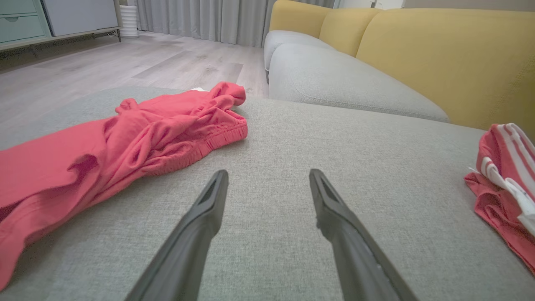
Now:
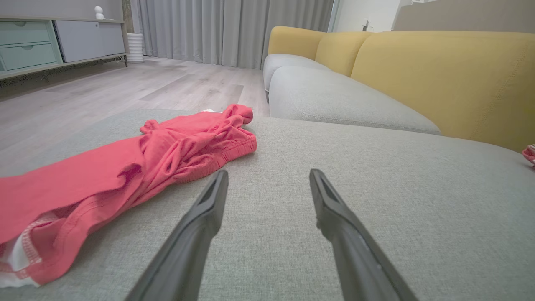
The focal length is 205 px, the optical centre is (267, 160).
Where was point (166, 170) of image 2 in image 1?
[132, 162]
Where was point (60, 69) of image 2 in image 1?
[49, 43]
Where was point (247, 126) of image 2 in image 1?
[239, 108]
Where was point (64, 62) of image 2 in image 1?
[53, 36]
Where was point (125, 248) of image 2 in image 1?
[79, 257]
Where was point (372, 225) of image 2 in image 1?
[378, 231]
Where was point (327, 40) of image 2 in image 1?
[332, 17]
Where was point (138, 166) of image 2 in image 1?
[93, 157]
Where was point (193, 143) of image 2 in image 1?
[167, 128]
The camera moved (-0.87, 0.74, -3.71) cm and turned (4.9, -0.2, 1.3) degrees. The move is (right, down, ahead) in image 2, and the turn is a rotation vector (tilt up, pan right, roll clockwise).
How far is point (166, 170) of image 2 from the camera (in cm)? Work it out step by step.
In image 1: (132, 162)
Lens distortion: small
Corrected for the turn = (132, 162) rotated by (-4.9, 0.2, -1.3) degrees = (133, 183)
Disparity in x = 133 − 166 = -33 px
Pixels from centre = 133 − 267 = -134 px
Depth = (focal length × move right − pixels from centre × move ahead) ÷ disparity = (205 × (-0.87) − (-134) × (-3.71)) ÷ (-33) = (-178.35 − 497.14) ÷ (-33) = -675.49 ÷ (-33) = 20.5 cm
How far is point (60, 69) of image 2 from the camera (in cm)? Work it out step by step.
In image 1: (49, 43)
Lens distortion: too large to triangulate
Depth by eye ≈ 191.0 cm
